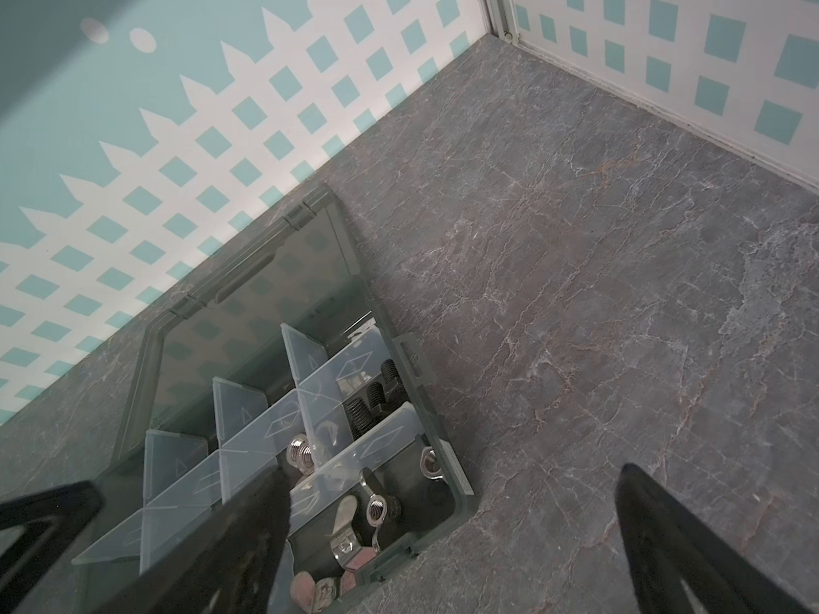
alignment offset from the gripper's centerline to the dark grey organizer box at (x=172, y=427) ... Left: 250 millimetres, down: 152 millimetres
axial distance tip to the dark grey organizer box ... 167 millimetres
